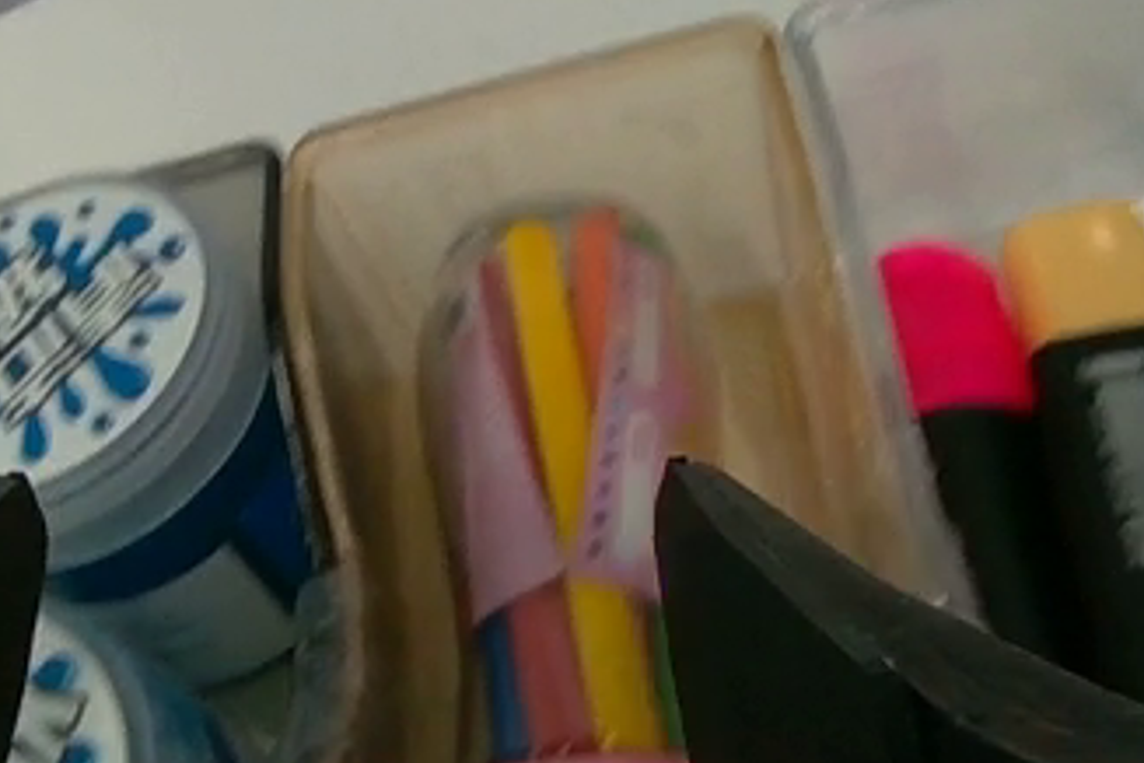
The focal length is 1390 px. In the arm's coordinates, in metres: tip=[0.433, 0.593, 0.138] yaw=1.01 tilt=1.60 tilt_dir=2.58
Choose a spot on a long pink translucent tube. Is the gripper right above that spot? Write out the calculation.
Long pink translucent tube: at (561, 631)
Going straight down, the gripper lands at: (461, 705)
Gap right in the picture: about 0.016 m
Gap up in the picture: about 0.005 m
Picture right, in the arm's axes = (cos(yaw), sin(yaw)) = (cos(1.01), sin(1.01)) = (0.532, 0.847)
Picture up, in the arm's axes = (-sin(yaw), cos(yaw)) = (-0.847, 0.532)
Move = gap right * picture right + gap up * picture up = 0.016 * (0.532, 0.847) + 0.005 * (-0.847, 0.532) = (0.004, 0.016) m
Target = tip + move = (0.433, 0.593) + (0.004, 0.016) = (0.437, 0.609) m
Length of the move = sqrt(0.004^2 + 0.016^2) = 0.016 m
Lined up (within 0.02 m)? 0.016 < 0.02, so yes
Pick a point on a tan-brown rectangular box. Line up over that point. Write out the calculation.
Tan-brown rectangular box: at (757, 351)
Going straight down, the gripper lands at: (461, 705)
Gap right in the picture: about 0.050 m
Gap up in the picture: about 0.075 m
Picture right, in the arm's axes = (cos(yaw), sin(yaw)) = (cos(1.01), sin(1.01)) = (0.532, 0.847)
Picture up, in the arm's axes = (-sin(yaw), cos(yaw)) = (-0.847, 0.532)
Move = gap right * picture right + gap up * picture up = 0.050 * (0.532, 0.847) + 0.075 * (-0.847, 0.532) = (-0.037, 0.082) m
Target = tip + move = (0.433, 0.593) + (-0.037, 0.082) = (0.396, 0.675) m
Length of the move = sqrt((-0.037)^2 + 0.082^2) = 0.090 m
Lined up already (within 0.02 m)? 0.090 >= 0.02, so no
